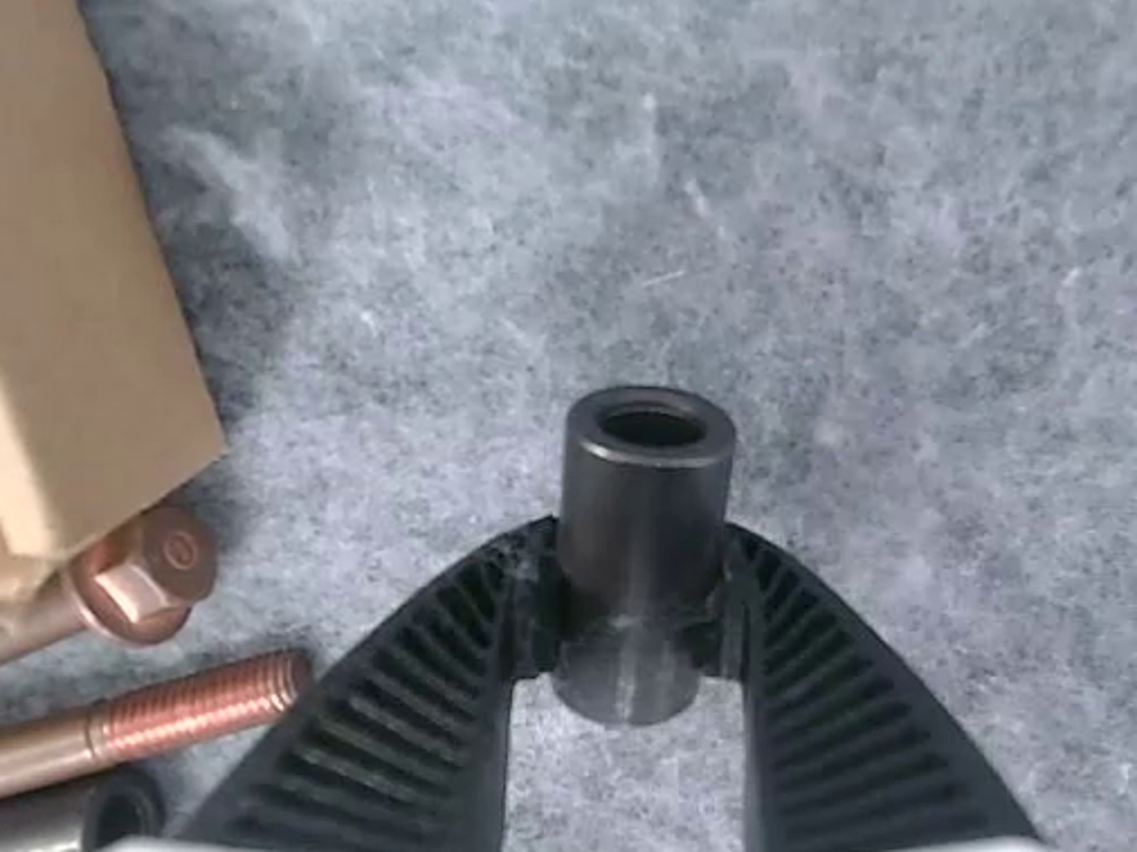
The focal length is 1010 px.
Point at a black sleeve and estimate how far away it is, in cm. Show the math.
Pixel: (646, 527)
Opposite edges: (627, 724), (648, 387)
Apparent span = sqrt((648 - 627)**2 + (724 - 387)**2) = 338 px
Actual span ~ 3.9 cm
Depth = focal length * actual span / apparent span = 1010 * 3.9 / 338 = 11.7 cm
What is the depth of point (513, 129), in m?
0.133
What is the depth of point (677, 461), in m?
0.104
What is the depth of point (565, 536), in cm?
11.3
